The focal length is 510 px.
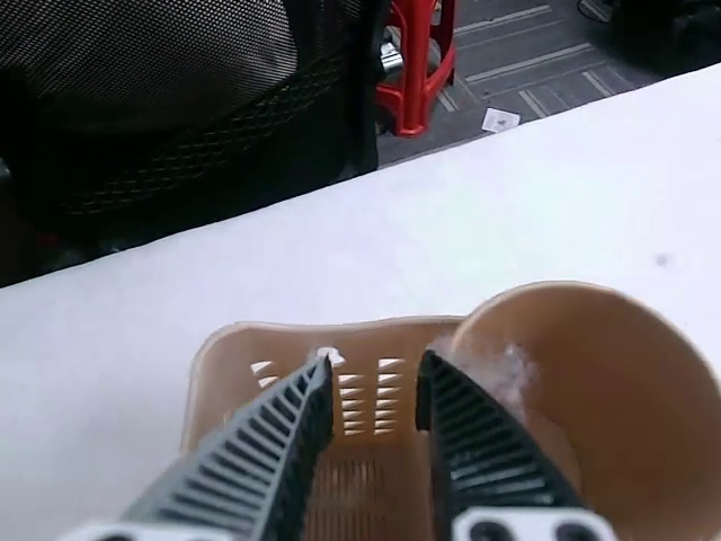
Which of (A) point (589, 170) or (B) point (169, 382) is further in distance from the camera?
(A) point (589, 170)

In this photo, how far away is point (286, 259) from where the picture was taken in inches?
14.87

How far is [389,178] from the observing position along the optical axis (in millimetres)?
417

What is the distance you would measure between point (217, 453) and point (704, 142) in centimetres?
49.3

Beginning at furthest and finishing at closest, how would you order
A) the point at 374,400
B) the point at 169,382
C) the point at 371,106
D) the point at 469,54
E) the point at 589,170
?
the point at 469,54 → the point at 371,106 → the point at 589,170 → the point at 169,382 → the point at 374,400

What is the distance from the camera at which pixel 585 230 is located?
39.2 cm

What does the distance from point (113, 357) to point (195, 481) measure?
286mm

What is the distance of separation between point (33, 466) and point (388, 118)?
4.117 feet

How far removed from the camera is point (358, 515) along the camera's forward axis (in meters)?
0.271

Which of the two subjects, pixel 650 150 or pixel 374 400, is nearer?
pixel 374 400

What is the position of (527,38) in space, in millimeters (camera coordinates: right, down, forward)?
(528, -740, 1622)

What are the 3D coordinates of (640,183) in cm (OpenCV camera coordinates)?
(22.7, -7.2, 41.5)

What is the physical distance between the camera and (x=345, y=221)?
1.298ft

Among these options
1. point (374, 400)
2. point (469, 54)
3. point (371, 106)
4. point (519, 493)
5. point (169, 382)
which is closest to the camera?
point (519, 493)

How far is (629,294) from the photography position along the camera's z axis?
0.362m

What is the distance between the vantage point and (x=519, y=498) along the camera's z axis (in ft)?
0.273

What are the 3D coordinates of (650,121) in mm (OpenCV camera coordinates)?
(255, -133, 451)

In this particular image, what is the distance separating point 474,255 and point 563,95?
1.320 metres

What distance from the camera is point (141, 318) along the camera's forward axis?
1.157 ft

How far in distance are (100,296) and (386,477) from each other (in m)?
0.234

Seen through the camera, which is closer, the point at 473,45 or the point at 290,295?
the point at 290,295

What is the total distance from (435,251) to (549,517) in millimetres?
312

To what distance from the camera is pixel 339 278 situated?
14.54 inches
